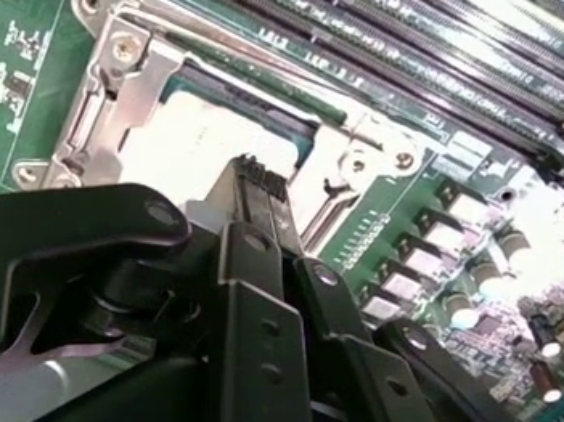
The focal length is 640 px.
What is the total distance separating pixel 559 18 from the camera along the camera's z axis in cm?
16.4

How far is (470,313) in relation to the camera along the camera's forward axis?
0.203 m

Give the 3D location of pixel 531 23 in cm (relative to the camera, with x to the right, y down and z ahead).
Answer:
(5.9, -4.5, 16.4)

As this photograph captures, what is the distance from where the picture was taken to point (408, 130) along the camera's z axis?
17.7 cm

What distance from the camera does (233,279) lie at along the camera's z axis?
104mm

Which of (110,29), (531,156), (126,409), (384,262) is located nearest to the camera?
(126,409)

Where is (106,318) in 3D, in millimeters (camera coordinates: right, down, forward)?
(-30, 19, 106)

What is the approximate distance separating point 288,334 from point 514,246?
11.8 centimetres

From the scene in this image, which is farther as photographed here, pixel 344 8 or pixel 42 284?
pixel 344 8

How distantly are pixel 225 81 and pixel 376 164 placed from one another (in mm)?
48

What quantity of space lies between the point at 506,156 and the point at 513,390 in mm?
94

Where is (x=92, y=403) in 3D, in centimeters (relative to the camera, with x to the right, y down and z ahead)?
(-2.2, 2.3, 7.2)

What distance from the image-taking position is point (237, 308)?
3.70 inches

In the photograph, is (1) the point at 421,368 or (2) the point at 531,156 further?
(2) the point at 531,156

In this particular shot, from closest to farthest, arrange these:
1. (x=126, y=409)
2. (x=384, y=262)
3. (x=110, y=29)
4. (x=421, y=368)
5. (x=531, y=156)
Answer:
(x=126, y=409), (x=421, y=368), (x=110, y=29), (x=531, y=156), (x=384, y=262)

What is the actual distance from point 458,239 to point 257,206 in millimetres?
72

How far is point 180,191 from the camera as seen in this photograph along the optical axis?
0.182 m

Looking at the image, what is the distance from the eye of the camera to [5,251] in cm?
8.3

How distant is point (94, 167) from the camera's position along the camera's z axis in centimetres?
17.7

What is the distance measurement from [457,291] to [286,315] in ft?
0.398

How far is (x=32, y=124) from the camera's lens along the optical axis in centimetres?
17.6

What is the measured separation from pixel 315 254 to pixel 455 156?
48mm

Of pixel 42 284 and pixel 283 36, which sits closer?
pixel 42 284
